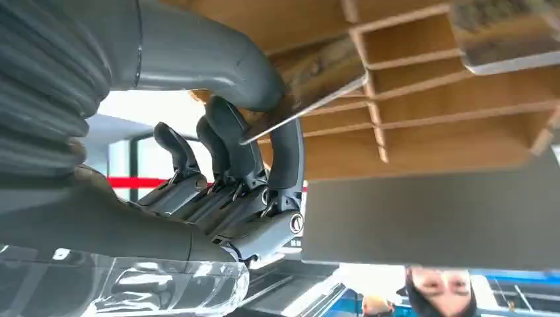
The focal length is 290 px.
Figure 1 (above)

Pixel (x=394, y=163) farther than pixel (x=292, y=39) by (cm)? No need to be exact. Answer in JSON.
{"result_cm": 9}
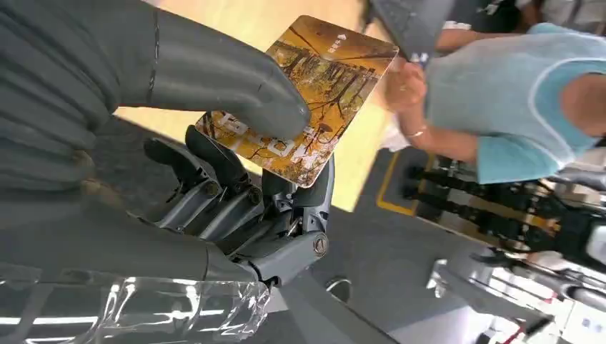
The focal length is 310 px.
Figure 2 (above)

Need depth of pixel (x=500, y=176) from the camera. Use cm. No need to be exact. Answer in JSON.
{"result_cm": 72}
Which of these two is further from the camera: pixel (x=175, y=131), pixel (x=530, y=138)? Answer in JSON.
{"result": "pixel (x=530, y=138)"}
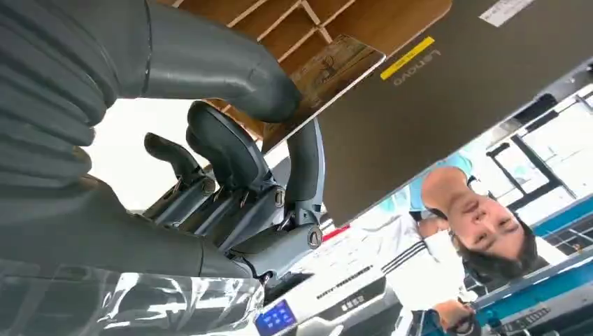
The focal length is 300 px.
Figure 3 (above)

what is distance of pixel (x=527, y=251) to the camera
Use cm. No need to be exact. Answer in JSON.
{"result_cm": 71}
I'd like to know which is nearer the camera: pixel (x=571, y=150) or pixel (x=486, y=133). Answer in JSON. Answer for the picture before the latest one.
{"result": "pixel (x=571, y=150)"}
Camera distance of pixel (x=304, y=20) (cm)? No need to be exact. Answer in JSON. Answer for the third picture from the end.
{"result_cm": 14}
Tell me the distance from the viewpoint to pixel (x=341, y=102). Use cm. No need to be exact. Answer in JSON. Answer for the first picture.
{"result_cm": 18}
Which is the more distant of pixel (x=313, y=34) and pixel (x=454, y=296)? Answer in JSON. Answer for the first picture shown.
{"result": "pixel (x=454, y=296)"}
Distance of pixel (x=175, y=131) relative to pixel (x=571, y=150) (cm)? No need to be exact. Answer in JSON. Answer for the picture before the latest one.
{"result_cm": 77}
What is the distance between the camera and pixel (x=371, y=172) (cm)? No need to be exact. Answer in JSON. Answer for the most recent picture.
{"result_cm": 33}
